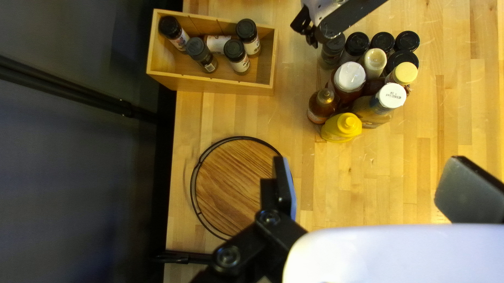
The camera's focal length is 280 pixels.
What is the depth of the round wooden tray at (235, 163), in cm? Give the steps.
True size: about 24.1 cm
Edges: (209, 231), (247, 136)
Apparent size = sqrt((247 - 209)^2 + (231 - 136)^2) = 102 px
Distance = focal length * true size / apparent size = 280 * 24.1 / 102 = 66.2 cm
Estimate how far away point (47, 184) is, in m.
0.533
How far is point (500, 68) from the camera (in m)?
0.611
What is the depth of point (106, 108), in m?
0.686
